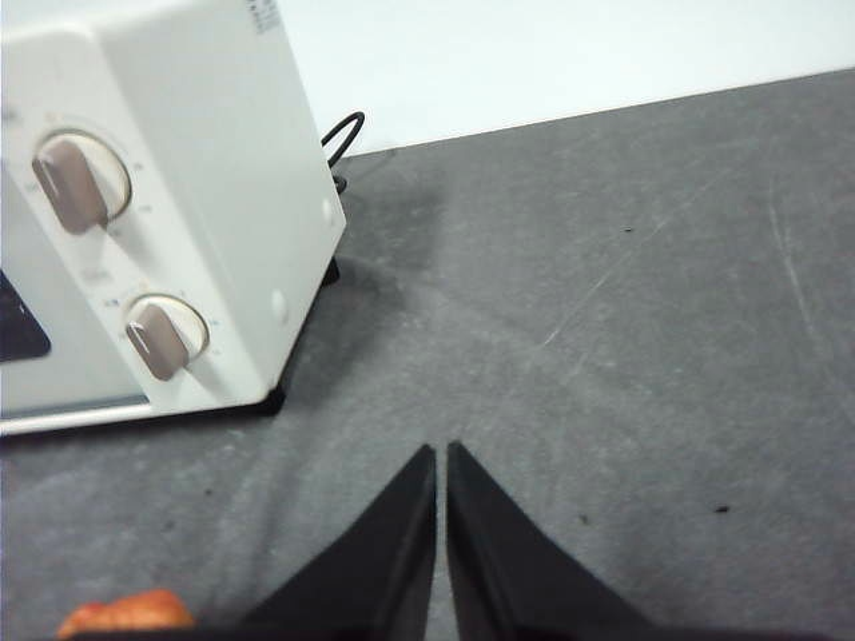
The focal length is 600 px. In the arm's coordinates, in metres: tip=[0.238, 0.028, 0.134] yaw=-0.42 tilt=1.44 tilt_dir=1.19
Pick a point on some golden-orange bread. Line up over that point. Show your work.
Golden-orange bread: pixel (155, 608)
Going straight down, the gripper lands: below the image
Offset right in the image ≈ -0.124 m
Offset up in the image ≈ 0.041 m
Image right, in the arm's axes = (cos(yaw), sin(yaw)) = (cos(-0.42), sin(-0.42)) = (0.913, -0.408)
Image up, in the arm's axes = (-sin(yaw), cos(yaw)) = (0.408, 0.913)
Move = offset right × image right + offset up × image up = -0.124 × (0.913, -0.408) + 0.041 × (0.408, 0.913) = (-0.096, 0.088) m
New position = tip + move = (0.238, 0.028) + (-0.096, 0.088) = (0.142, 0.116) m
Distance to move = √((-0.096)² + 0.088²) = 0.130 m
Lined up before the move (within 0.02 m)? 0.130 ≥ 0.02, so no
